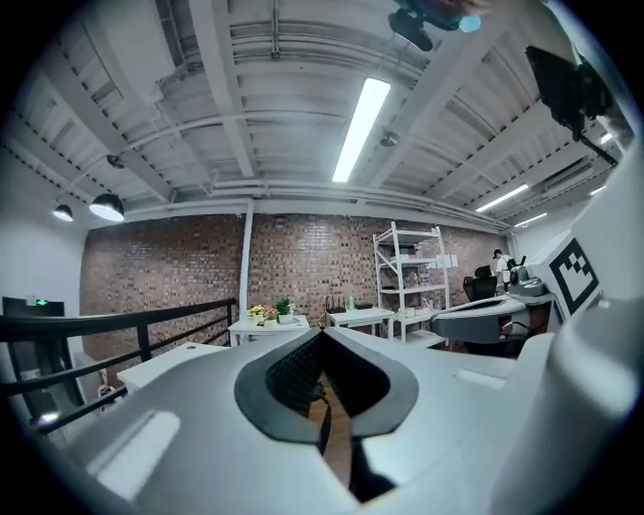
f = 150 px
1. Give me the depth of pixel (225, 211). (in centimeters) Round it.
233
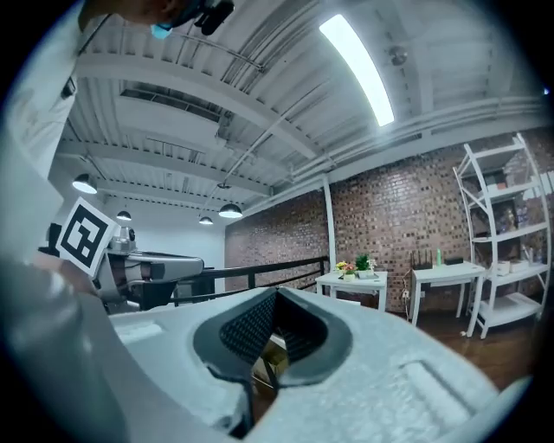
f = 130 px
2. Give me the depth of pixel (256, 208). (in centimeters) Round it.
443
